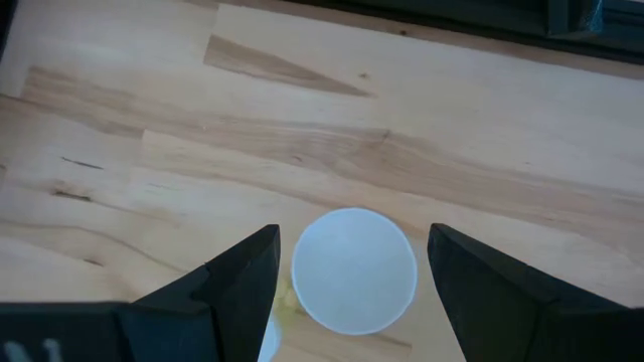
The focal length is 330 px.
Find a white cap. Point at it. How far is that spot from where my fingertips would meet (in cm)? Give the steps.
Where the fingertips would meet: at (357, 239), depth ~ 10.9 cm
White cap: at (354, 272), depth ~ 11.6 cm
Ahead = object depth - fingertip depth = 11.6 - 10.9 = 0.7 cm
Right of the fingertips ~ 0.0 cm
Down from the fingertips ~ 1.3 cm
Total distance = sqrt(ahead**2 + right**2 + down**2) = sqrt(0.7**2 + 0.0**2 + 1.3**2) = 1.5 cm
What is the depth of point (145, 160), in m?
0.199
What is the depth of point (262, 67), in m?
0.195
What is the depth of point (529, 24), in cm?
16.7
